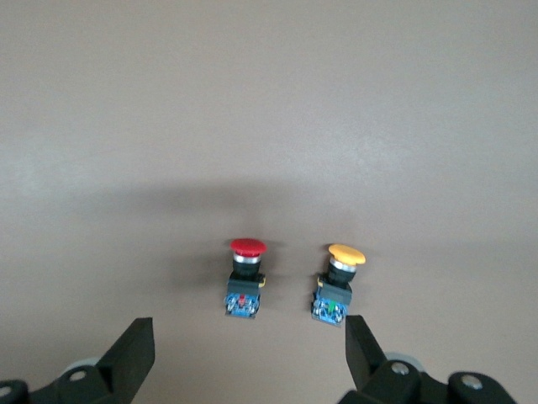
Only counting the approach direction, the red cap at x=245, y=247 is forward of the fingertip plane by 16.8 cm.
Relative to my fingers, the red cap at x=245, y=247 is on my left.
